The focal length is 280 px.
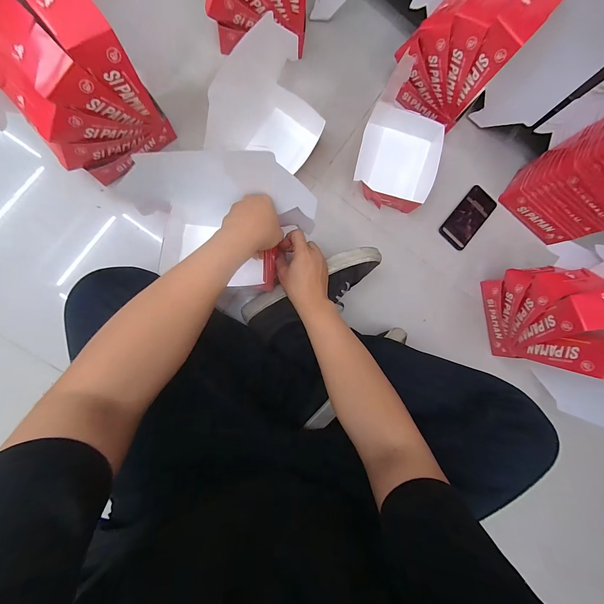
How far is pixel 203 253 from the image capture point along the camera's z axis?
0.33 metres

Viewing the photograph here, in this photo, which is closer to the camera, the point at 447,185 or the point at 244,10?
the point at 244,10

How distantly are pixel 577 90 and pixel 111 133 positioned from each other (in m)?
0.84

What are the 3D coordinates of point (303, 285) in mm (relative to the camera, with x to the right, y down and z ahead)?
(2, -26, 432)

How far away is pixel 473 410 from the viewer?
408 mm

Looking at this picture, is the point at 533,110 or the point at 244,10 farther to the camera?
the point at 533,110

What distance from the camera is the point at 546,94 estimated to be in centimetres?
54.2

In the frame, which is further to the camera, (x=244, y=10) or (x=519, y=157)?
(x=519, y=157)

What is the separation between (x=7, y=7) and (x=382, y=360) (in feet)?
2.29

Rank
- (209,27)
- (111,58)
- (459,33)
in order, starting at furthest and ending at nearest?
(209,27) > (459,33) > (111,58)

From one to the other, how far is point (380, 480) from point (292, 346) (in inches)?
9.22

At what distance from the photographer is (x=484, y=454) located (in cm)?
38.7

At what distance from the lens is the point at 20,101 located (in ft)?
1.24

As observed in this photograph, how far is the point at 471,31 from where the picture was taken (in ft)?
1.52

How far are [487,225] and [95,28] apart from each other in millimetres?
758

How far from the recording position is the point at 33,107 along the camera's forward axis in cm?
37.7

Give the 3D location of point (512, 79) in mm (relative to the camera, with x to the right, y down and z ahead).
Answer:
(423, -448, 560)

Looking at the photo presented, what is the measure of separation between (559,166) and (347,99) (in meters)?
0.45

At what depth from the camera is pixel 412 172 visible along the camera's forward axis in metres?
0.63

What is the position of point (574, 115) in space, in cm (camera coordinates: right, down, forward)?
(54.6, -37.4, 55.7)

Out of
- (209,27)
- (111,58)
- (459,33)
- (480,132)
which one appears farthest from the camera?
(480,132)

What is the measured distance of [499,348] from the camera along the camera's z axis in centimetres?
60.8

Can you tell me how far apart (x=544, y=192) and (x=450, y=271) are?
24.0cm
